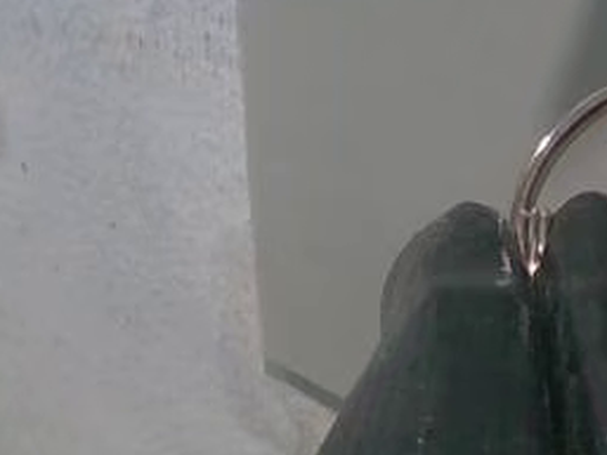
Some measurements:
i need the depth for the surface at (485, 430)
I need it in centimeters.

6.3cm.

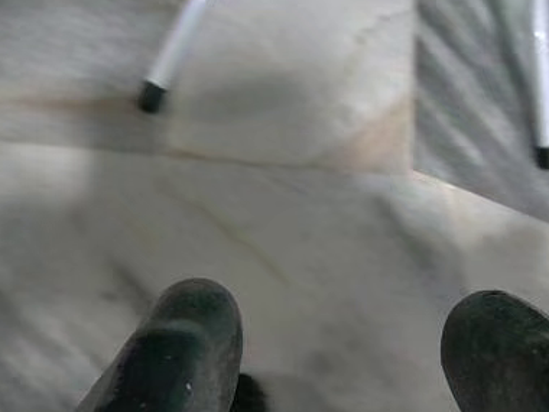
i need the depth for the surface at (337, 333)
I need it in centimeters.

66.4cm.

